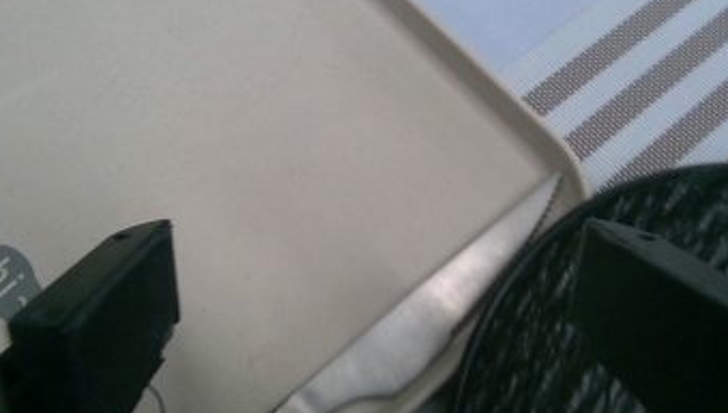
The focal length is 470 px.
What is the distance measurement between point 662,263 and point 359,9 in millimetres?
160

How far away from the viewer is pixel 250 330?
156mm

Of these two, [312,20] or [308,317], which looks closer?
[308,317]

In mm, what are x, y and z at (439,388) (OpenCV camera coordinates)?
(23, 57, 147)

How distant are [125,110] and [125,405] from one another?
0.14m

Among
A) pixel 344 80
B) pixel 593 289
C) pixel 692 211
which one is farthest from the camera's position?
pixel 344 80

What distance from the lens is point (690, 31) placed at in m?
0.21

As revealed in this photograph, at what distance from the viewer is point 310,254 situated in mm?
165

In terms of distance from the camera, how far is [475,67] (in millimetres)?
183

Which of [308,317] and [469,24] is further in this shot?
[469,24]

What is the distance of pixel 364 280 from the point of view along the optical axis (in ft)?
0.54

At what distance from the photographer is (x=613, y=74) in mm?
199

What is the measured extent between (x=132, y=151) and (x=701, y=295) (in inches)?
6.90

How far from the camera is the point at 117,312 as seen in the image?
0.07m

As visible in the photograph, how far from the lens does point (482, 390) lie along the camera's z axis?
5.22 inches

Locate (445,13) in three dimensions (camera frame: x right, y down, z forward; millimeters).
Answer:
(34, -82, 204)

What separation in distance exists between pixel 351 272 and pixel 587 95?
0.392 ft

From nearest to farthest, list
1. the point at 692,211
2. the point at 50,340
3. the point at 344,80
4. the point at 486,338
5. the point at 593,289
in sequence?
the point at 50,340 → the point at 593,289 → the point at 486,338 → the point at 692,211 → the point at 344,80

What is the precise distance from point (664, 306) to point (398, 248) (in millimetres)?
97

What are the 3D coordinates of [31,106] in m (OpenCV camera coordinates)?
(-0.133, -0.040, 0.177)

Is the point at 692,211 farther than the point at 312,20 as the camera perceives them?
No

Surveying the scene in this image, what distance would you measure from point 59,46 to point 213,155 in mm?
86

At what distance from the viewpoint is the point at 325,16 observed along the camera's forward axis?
19.8 cm
